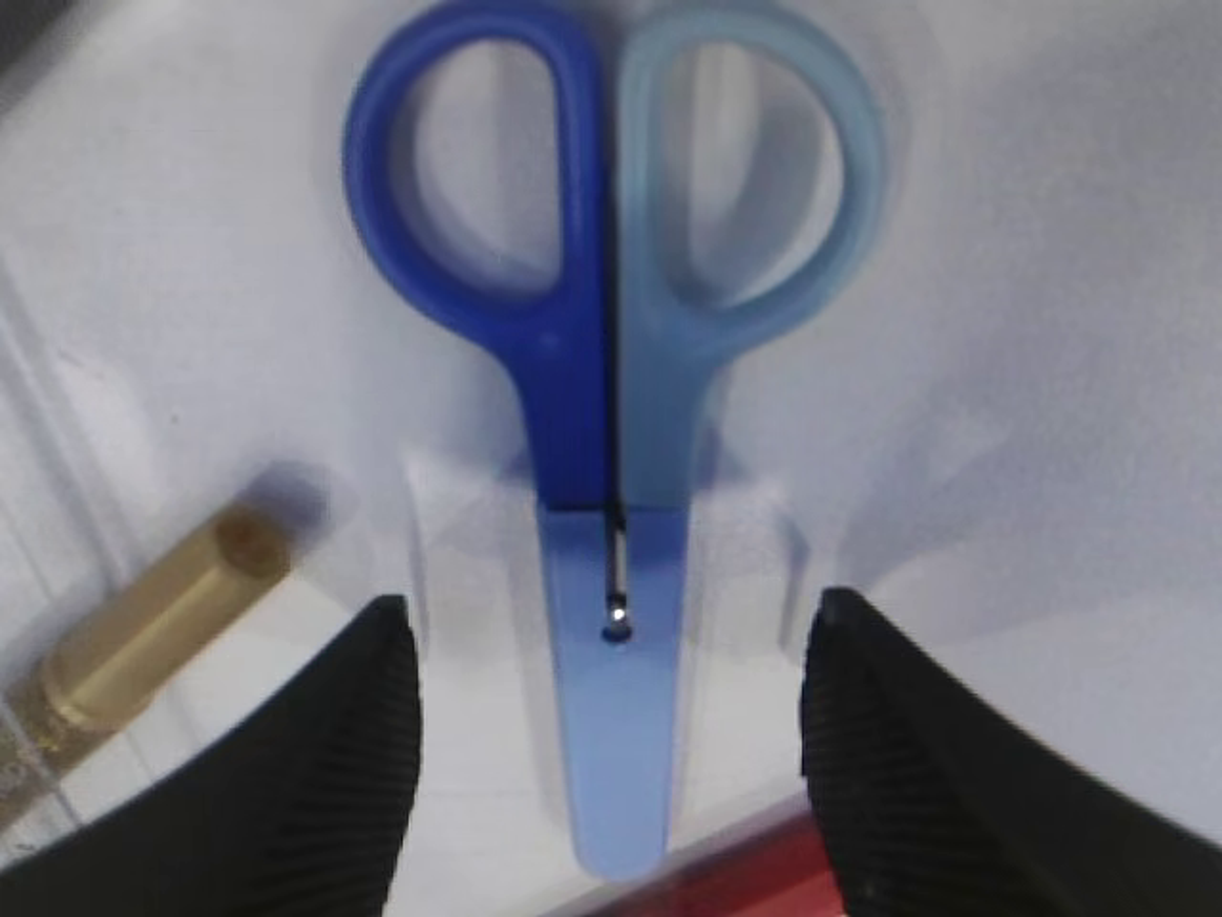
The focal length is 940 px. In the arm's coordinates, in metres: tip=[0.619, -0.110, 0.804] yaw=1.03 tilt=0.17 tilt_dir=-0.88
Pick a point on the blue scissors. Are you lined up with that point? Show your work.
Blue scissors: pixel (613, 381)
Going straight down, the gripper lands at: (606, 619)
Gap right in the image ≈ 0.001 m
Gap up in the image ≈ 0.034 m
Image right, in the arm's axes = (cos(yaw), sin(yaw)) = (cos(1.03), sin(1.03)) = (0.515, 0.857)
Image up, in the arm's axes = (-sin(yaw), cos(yaw)) = (-0.857, 0.515)
Move = gap right * image right + gap up * image up = 0.001 * (0.515, 0.857) + 0.034 * (-0.857, 0.515) = (-0.029, 0.018) m
Target = tip + move = (0.619, -0.110) + (-0.029, 0.018) = (0.590, -0.092) m
Distance to move = sqrt((-0.029)^2 + 0.018^2) = 0.034 m
Lined up (within 0.02 m)? 0.034 >= 0.02, so no
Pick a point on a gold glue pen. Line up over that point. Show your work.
Gold glue pen: pixel (90, 686)
Going straight down, the gripper lands at: (606, 619)
Gap right in the image ≈ -0.063 m
Gap up in the image ≈ -0.004 m
Image right, in the arm's axes = (cos(yaw), sin(yaw)) = (cos(1.03), sin(1.03)) = (0.515, 0.857)
Image up, in the arm's axes = (-sin(yaw), cos(yaw)) = (-0.857, 0.515)
Move = gap right * image right + gap up * image up = -0.063 * (0.515, 0.857) + (-0.004) * (-0.857, 0.515) = (-0.029, -0.056) m
Target = tip + move = (0.619, -0.110) + (-0.029, -0.056) = (0.590, -0.166) m
Distance to move = sqrt((-0.029)^2 + (-0.056)^2) = 0.063 m
Lined up to begin with (within 0.02 m)? 0.063 >= 0.02, so no
